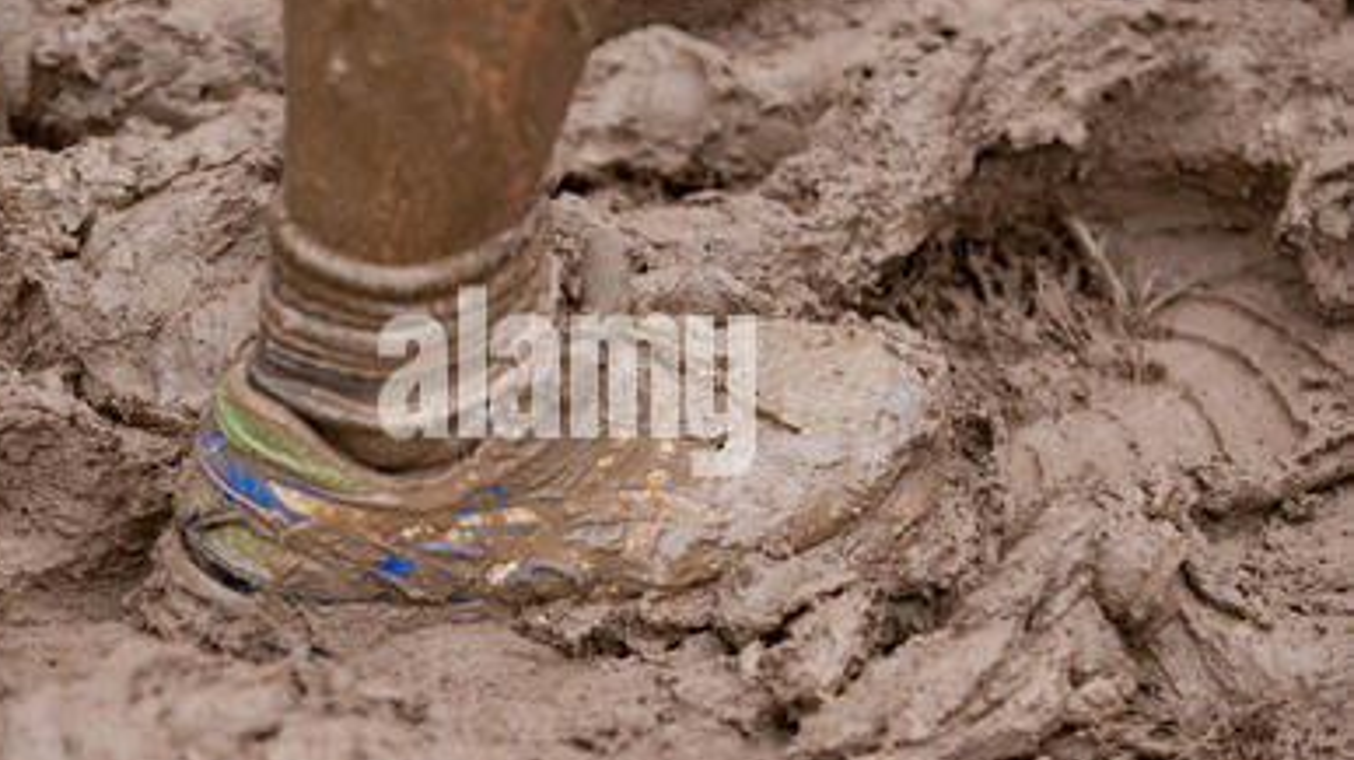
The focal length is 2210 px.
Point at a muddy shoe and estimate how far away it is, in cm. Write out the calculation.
Pixel: (558, 492)
Edge pixels: (166, 555), (935, 429)
Size in the image = sqrt((935 - 166)**2 + (555 - 429)**2) = 779 px
Physical size ~ 28.0 cm
Depth = focal length * physical size / size in the image = 2210 * 28.0 / 779 = 79.4 cm
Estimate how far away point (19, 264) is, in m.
0.867
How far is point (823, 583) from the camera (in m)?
0.796
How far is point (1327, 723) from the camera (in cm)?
77.6
